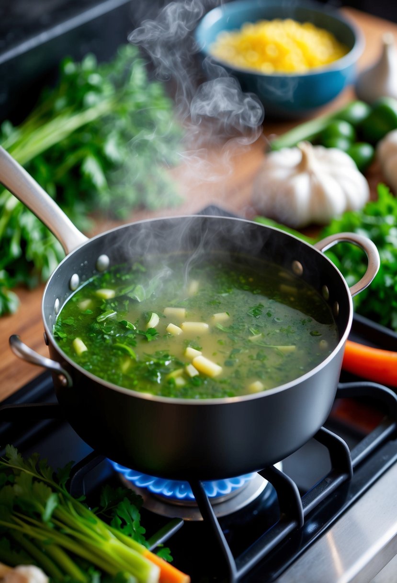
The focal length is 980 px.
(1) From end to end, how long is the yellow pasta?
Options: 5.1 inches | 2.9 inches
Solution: 5.1 inches
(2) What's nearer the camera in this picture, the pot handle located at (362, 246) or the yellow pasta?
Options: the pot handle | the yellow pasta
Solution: the pot handle
